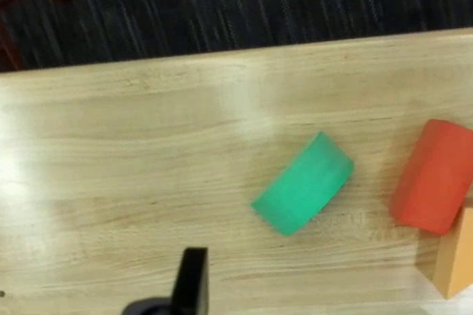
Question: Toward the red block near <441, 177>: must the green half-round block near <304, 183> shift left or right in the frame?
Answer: right

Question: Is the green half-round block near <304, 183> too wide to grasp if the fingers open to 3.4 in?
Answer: no

